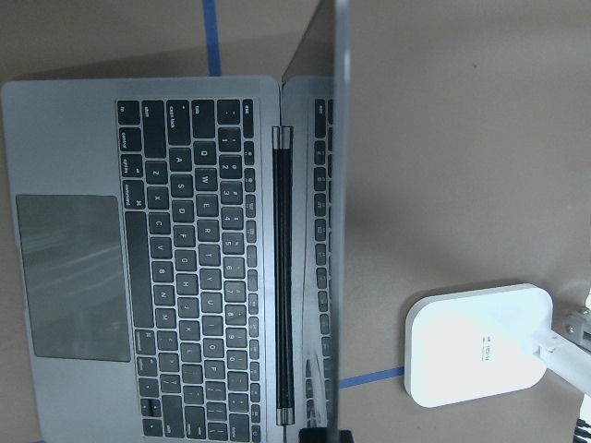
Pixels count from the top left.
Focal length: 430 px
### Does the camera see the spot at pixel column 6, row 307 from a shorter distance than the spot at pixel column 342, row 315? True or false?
True

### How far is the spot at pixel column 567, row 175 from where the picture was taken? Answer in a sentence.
The distance between the lens and the spot at pixel column 567, row 175 is 45.5 centimetres.

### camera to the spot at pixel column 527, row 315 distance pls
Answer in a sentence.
The image puts the spot at pixel column 527, row 315 at a depth of 45.9 centimetres.

